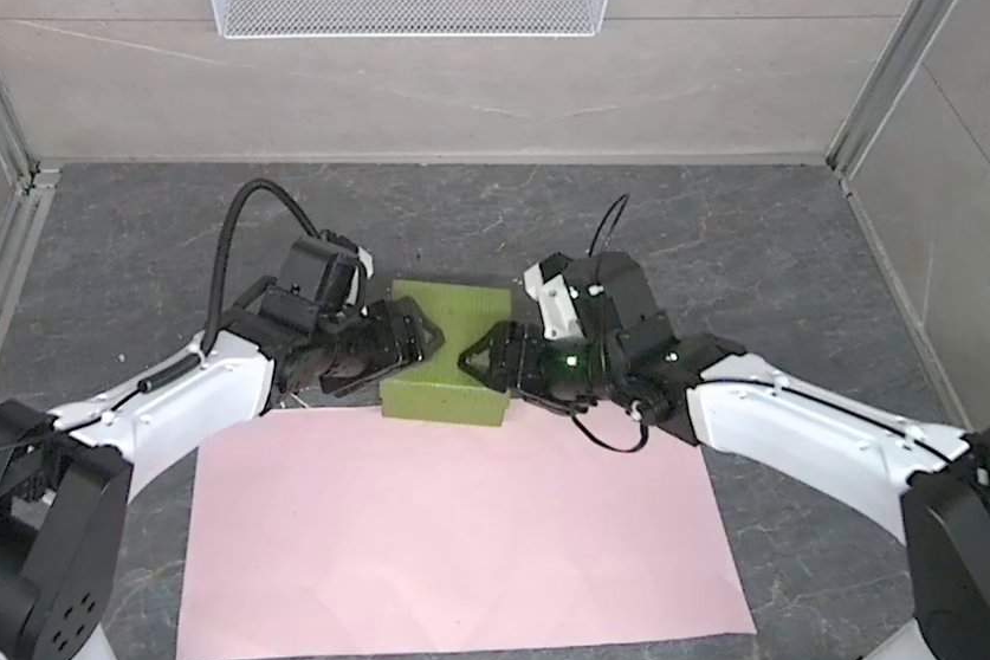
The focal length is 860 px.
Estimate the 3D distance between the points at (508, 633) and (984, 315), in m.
0.659
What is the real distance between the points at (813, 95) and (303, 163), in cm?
71.4
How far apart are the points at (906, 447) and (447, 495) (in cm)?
50.0
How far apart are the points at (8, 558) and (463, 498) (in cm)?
53.4
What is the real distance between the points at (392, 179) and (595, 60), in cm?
31.7
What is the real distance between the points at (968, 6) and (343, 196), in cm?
80.8
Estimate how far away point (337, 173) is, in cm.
121.3
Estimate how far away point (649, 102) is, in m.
1.193
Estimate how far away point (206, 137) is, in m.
1.236
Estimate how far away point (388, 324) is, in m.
0.810
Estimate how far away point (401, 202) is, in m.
1.187
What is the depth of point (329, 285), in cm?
73.6
